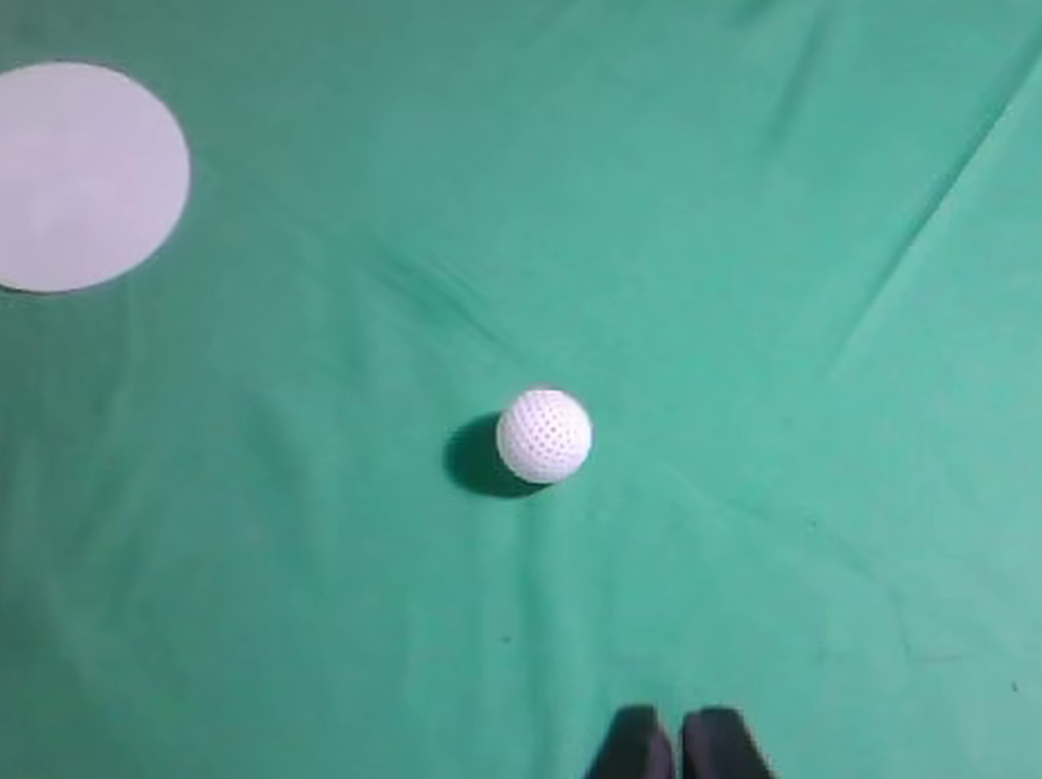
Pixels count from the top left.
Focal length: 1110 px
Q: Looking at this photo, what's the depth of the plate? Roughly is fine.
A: Around 0.54 m.
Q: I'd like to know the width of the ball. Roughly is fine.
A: Around 0.04 m.
